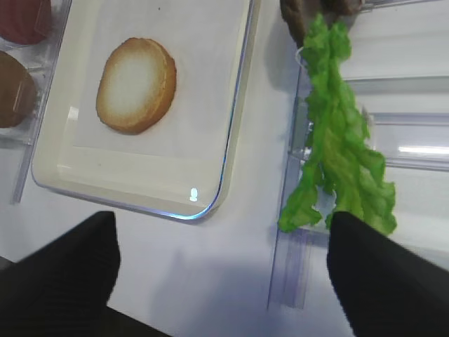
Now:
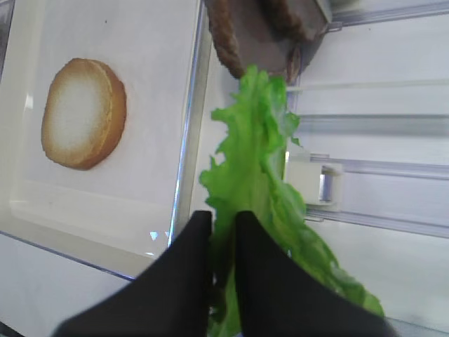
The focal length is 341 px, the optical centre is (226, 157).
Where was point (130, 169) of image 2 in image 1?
[178, 132]
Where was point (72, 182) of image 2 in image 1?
[121, 145]
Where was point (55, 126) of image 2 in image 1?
[110, 95]
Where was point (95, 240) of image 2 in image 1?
[142, 194]
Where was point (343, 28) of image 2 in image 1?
[373, 10]
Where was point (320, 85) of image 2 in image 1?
[353, 55]
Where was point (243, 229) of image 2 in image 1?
on the gripper
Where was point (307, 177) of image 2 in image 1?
hidden
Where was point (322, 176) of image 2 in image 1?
hidden
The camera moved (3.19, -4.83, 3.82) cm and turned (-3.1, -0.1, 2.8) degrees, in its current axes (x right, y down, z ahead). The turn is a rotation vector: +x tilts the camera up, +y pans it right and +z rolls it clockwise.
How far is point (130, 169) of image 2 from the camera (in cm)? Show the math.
In image 1: (178, 132)
Lens distortion: small
With the camera's turn undone = (178, 132) rotated by (3.1, 0.1, -2.8) degrees = (177, 116)
Parallax in y = 116 - 169 = -53 px
Pixels from centre = 116 - 157 = -41 px
Depth = (focal length * move down - pixels from centre * move ahead) / parallax = (341 * (-4.83) - (-41) * 3.82) / (-53) = (-1647.03 - (-156.62)) / (-53) = -1490.41 / (-53) = 28.1 cm
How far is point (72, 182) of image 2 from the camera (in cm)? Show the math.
In image 1: (121, 145)
Lens distortion: small
With the camera's turn undone = (121, 145) rotated by (3.1, 0.1, -2.8) degrees = (120, 132)
Parallax in y = 132 - 182 = -50 px
Pixels from centre = 132 - 157 = -25 px
Depth = (focal length * move down - pixels from centre * move ahead) / parallax = (341 * (-4.83) - (-25) * 3.82) / (-50) = (-1647.03 - (-95.5)) / (-50) = -1551.53 / (-50) = 31.0 cm
